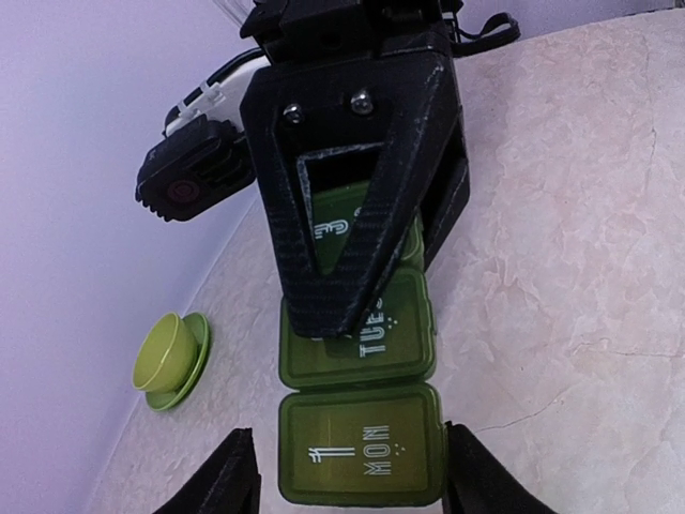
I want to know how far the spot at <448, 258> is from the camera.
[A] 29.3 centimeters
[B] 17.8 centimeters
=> [A] 29.3 centimeters
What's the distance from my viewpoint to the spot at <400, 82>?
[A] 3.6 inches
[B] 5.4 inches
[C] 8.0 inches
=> [A] 3.6 inches
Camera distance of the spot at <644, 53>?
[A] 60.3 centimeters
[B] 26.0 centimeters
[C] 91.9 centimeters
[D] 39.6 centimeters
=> [B] 26.0 centimeters
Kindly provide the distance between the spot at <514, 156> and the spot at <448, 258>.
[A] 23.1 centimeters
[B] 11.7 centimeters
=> [B] 11.7 centimeters
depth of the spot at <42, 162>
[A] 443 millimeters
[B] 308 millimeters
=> [A] 443 millimeters
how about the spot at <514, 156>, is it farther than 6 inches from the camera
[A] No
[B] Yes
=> [B] Yes
